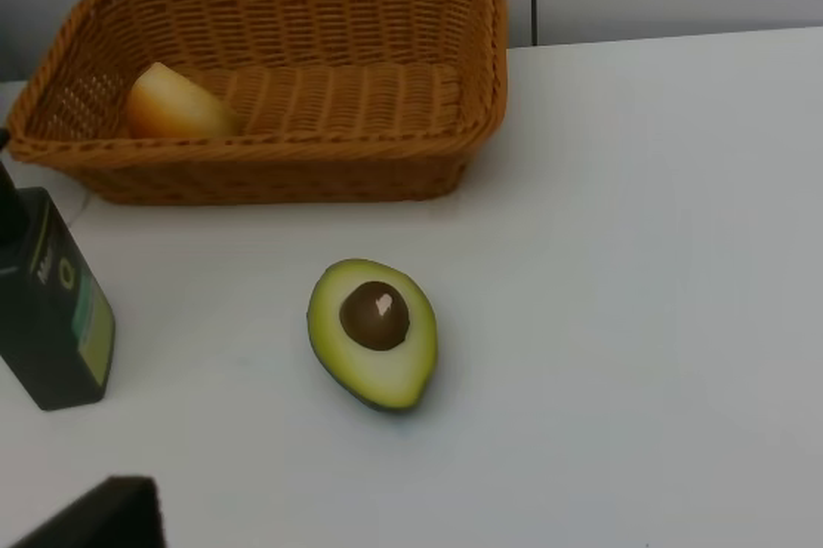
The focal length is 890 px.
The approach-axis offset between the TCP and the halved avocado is 29.9 centimetres.
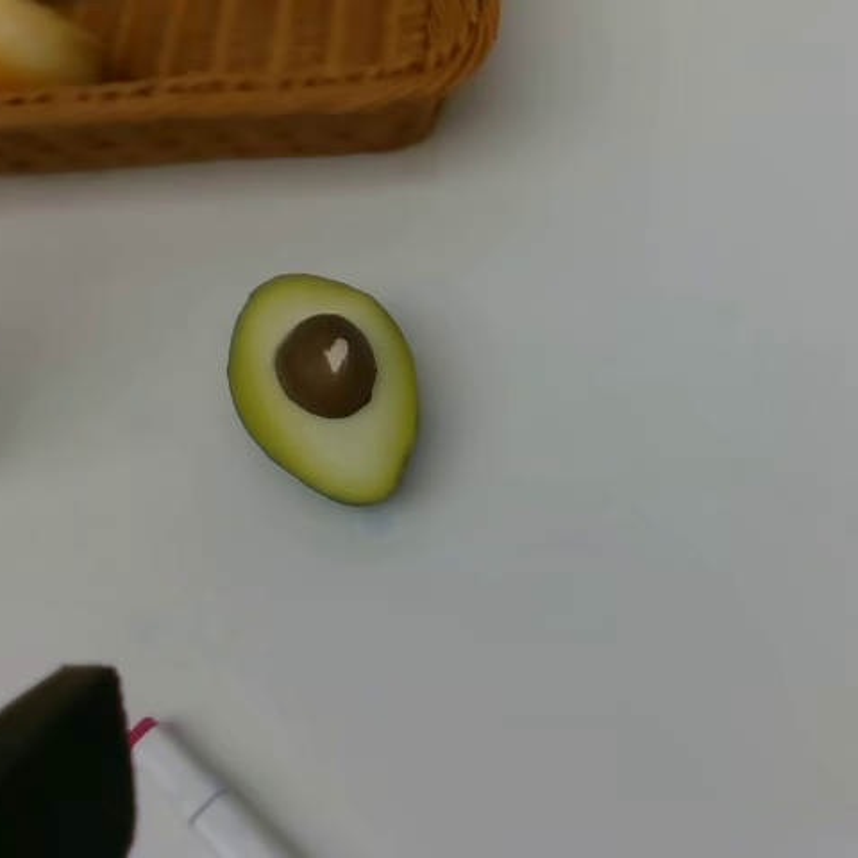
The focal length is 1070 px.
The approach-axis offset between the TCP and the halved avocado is 25.3 centimetres.
